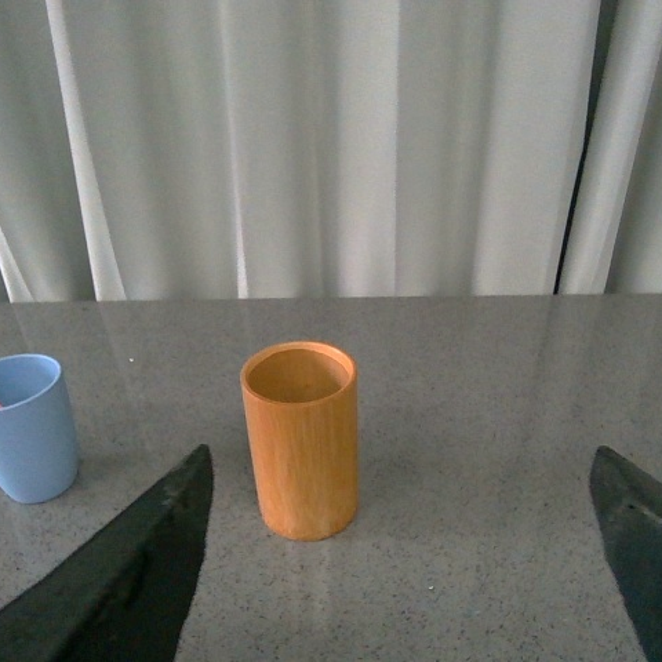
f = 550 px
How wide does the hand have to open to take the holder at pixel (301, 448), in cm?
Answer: Just about 7.6 cm.
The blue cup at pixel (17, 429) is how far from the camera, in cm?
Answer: 39.1 cm or so.
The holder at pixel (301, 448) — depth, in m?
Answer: The depth is 0.359 m.
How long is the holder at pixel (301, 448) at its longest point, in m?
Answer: Estimated 0.147 m.
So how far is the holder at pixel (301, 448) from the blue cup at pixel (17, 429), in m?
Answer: My estimate is 0.209 m.
